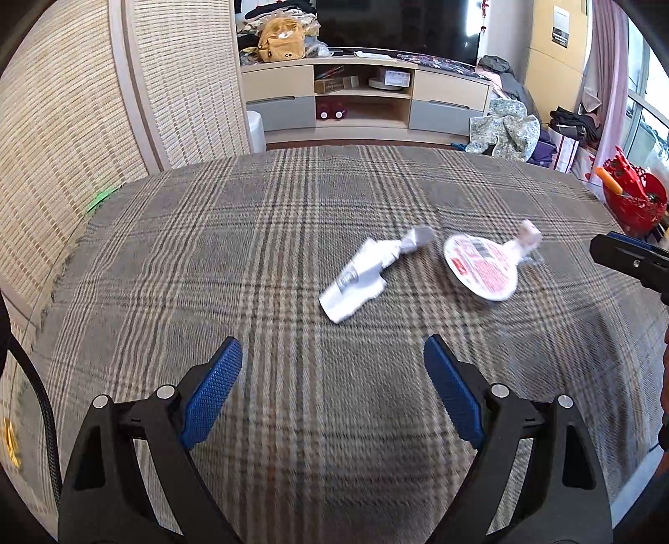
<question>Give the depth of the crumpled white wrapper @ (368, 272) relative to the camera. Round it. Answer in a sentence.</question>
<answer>The camera sees the crumpled white wrapper @ (368, 272) at a depth of 18 cm.</answer>
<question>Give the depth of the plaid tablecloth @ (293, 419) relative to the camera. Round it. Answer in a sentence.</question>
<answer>The camera sees the plaid tablecloth @ (293, 419) at a depth of 13 cm.</answer>
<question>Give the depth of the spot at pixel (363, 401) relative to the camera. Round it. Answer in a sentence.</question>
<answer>The camera sees the spot at pixel (363, 401) at a depth of 14 cm.</answer>
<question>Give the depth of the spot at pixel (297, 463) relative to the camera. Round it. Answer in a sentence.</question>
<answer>The camera sees the spot at pixel (297, 463) at a depth of 12 cm.</answer>
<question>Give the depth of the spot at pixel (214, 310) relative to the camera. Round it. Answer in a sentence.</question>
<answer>The camera sees the spot at pixel (214, 310) at a depth of 18 cm.</answer>
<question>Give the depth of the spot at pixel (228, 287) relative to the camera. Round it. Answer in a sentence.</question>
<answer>The camera sees the spot at pixel (228, 287) at a depth of 19 cm.</answer>
